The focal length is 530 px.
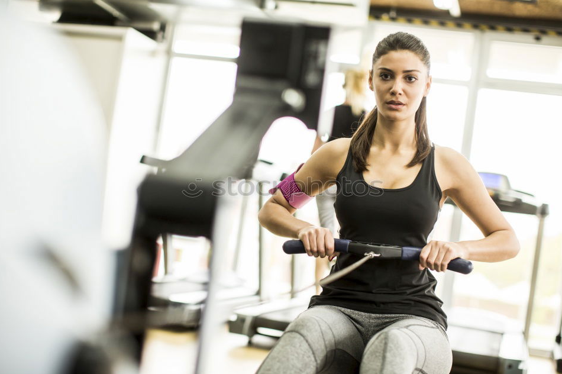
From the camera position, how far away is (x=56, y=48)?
0.54 m

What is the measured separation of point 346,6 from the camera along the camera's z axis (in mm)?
1133

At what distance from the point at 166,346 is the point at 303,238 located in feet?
5.32

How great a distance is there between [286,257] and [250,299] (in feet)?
3.02

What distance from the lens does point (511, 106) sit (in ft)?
14.8

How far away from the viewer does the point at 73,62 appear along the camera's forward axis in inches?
21.5

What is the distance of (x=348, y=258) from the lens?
115 centimetres

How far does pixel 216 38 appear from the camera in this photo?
4985 mm

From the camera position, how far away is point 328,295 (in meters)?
1.15

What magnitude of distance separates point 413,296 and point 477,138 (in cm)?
377

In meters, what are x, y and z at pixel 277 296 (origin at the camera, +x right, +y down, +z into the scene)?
(-0.03, 0.84, 4.05)

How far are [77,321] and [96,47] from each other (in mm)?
489

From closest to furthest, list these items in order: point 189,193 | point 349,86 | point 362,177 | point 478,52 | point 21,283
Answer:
point 21,283 → point 189,193 → point 362,177 → point 349,86 → point 478,52

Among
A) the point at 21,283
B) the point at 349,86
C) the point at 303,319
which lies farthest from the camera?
the point at 349,86

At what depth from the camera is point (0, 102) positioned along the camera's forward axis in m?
0.56

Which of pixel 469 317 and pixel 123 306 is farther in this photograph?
pixel 469 317

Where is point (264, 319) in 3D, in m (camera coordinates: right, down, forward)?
(-0.10, 0.78, 3.09)

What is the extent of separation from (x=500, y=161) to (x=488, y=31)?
115cm

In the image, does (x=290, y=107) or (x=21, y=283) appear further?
(x=290, y=107)

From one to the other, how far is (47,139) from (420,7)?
4.54 metres

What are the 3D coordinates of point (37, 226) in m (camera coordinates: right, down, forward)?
(-0.25, 0.04, 0.54)

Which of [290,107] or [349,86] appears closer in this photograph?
[290,107]

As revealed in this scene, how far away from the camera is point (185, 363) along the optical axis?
2.12 meters
